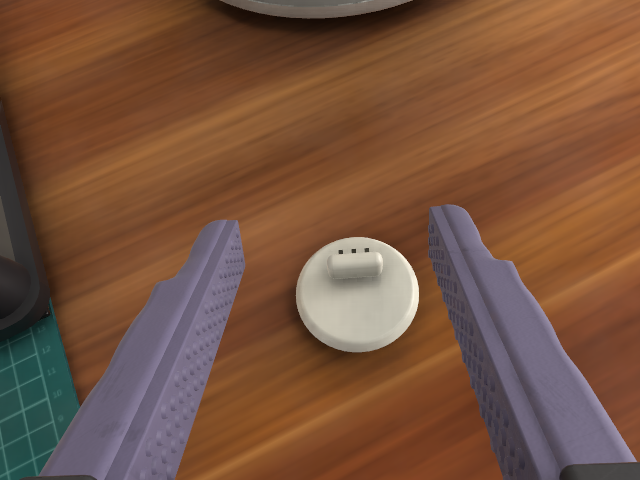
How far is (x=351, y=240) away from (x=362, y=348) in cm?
4.2

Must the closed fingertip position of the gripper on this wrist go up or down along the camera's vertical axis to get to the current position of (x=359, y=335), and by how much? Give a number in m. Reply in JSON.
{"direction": "down", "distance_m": 0.035}

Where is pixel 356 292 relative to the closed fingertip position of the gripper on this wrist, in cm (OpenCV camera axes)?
(0.9, 2.0, 2.6)

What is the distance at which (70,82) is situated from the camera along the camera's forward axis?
0.292m

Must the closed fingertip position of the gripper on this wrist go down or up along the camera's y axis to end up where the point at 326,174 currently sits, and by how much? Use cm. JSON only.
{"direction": "up", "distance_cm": 3.0}

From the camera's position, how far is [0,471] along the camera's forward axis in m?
0.197

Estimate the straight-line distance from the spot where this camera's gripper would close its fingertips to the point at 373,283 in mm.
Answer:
36

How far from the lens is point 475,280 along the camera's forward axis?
120 millimetres

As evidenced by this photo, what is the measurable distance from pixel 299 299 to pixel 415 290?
0.141 feet

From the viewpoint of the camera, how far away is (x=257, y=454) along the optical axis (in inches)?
7.65

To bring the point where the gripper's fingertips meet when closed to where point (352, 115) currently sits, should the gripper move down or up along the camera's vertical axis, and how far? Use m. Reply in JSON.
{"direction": "up", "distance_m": 0.061}

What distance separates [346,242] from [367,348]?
42mm

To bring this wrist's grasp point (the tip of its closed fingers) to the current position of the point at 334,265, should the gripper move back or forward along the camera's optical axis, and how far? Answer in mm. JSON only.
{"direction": "forward", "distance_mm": 20}

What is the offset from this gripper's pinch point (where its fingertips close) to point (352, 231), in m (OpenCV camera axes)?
(0.010, -0.003, 0.065)

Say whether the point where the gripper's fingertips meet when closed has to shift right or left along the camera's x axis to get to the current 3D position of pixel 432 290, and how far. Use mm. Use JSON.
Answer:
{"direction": "right", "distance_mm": 41}

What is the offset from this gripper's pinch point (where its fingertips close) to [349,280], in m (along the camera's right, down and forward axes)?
(0.006, 0.016, 0.028)

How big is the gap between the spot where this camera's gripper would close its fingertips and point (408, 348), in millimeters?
66

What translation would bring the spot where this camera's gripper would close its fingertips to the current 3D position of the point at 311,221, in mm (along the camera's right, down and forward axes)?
(-8, -7, 69)

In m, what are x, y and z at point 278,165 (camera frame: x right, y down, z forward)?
(-0.020, -0.035, 0.253)

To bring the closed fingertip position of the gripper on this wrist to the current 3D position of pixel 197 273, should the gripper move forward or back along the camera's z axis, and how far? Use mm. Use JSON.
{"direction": "back", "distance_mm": 34}
